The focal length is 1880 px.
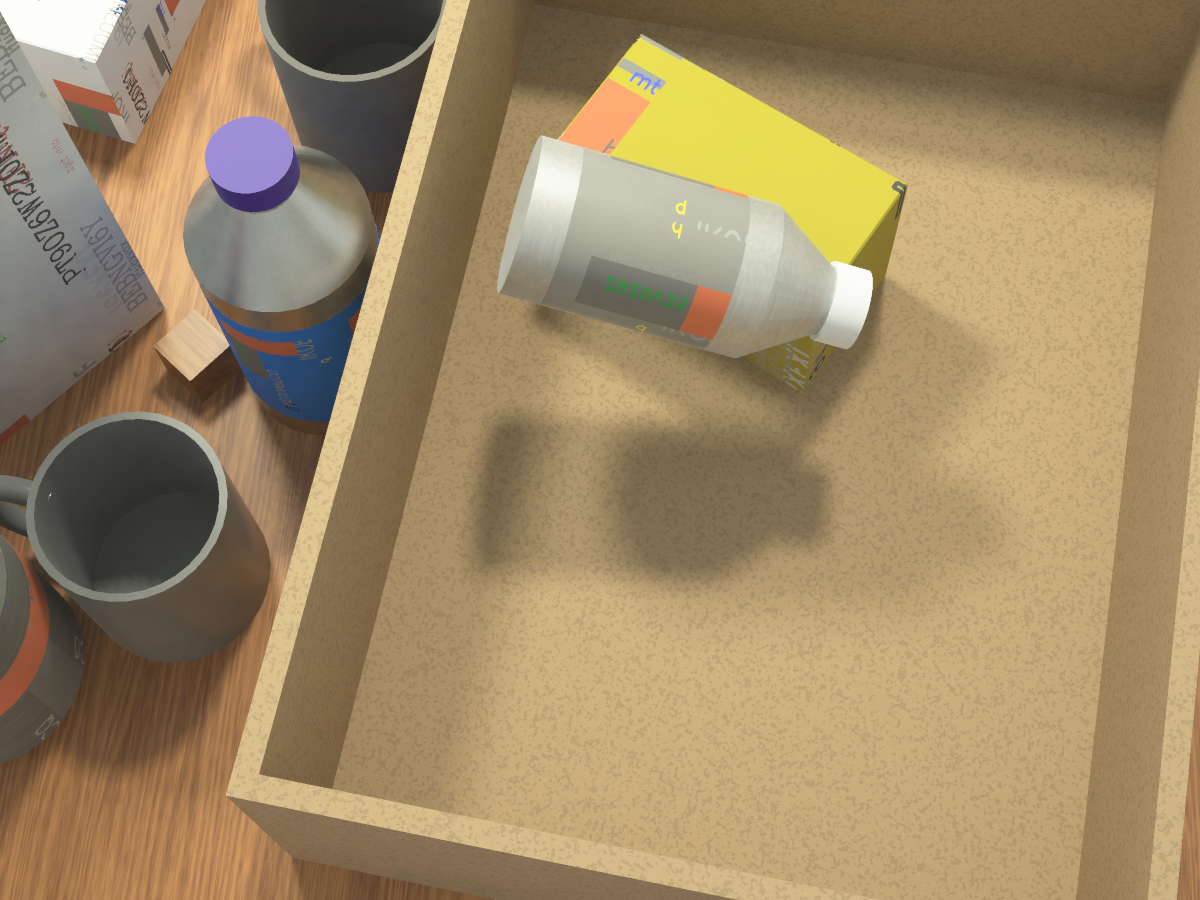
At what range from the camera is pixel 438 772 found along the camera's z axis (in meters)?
0.723

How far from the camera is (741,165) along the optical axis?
72.8 centimetres

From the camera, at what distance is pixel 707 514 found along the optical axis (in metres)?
0.759

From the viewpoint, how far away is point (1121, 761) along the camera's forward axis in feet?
2.172

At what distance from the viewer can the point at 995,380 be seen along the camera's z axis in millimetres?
777

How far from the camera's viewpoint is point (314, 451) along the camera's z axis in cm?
77.7

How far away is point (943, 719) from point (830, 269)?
182mm

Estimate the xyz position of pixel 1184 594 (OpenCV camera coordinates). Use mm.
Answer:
(193, 48, 620)

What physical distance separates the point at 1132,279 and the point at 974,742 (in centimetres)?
21.3

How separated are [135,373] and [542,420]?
0.174 metres

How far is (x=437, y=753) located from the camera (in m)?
0.726

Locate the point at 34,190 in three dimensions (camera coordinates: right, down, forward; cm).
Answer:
(-20.4, -9.4, 67.9)

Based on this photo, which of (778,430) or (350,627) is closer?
(350,627)

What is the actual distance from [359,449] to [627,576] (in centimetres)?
13.8

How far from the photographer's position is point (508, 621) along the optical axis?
74.5 cm

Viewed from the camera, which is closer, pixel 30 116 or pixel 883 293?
pixel 30 116

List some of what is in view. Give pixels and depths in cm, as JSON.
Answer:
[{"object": "mug", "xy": [142, 533], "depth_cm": 76.2}, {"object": "block", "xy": [197, 356], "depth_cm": 76.9}]

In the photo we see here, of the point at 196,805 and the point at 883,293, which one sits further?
the point at 883,293
